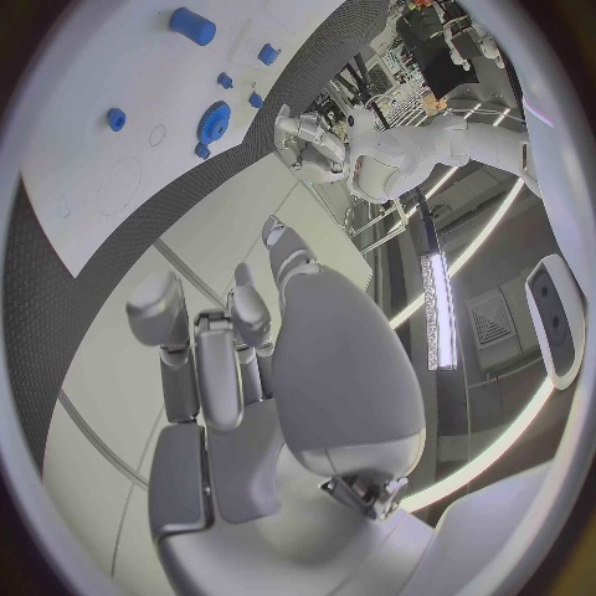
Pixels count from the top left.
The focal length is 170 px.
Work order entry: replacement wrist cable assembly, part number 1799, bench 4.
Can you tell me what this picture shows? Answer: A fisheye view shows a grey robotic hand in front of a pale surface with blue plastic parts on it, with another white robot and bright light strips in the background.
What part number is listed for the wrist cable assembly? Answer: Part number 1799
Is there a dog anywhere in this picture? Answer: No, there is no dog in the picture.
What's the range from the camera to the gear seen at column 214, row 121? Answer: 7.2 inches
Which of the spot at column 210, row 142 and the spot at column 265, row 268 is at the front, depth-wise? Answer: the spot at column 210, row 142
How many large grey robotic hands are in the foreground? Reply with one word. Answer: One
